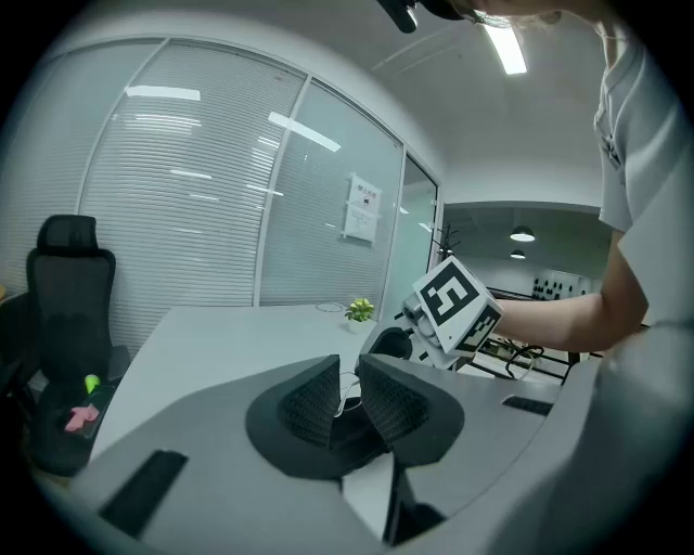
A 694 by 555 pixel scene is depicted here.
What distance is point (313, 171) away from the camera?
0.908 meters

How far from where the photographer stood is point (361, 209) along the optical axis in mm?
1173

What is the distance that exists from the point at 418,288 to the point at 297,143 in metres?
1.099

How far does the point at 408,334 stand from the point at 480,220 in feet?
10.726

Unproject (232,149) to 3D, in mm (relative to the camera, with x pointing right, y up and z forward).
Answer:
(-592, 660, 609)

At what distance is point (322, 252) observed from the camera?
41.33 inches

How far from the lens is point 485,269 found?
2.480 meters

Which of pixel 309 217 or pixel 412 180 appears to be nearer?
pixel 309 217

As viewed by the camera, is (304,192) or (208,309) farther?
(304,192)

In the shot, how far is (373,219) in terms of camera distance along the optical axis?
1.262m

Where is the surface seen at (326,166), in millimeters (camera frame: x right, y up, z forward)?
(-136, 725, 950)

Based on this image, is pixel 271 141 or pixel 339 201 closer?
pixel 271 141

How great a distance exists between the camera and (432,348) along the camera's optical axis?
0.528 ft

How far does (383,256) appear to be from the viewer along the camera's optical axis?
1414 mm

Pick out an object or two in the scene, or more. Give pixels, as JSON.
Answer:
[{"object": "case", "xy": [347, 417]}]

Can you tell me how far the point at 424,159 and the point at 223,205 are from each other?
208.2 centimetres

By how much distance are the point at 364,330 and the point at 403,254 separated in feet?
3.808

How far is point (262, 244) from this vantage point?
80.4 cm
